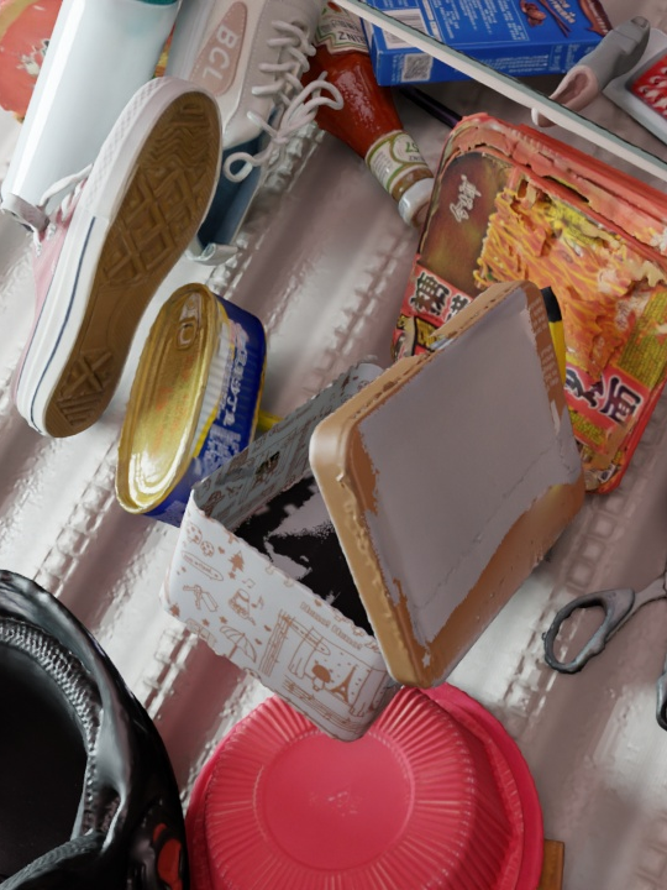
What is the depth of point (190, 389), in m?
0.66
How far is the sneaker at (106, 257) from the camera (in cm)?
69.2
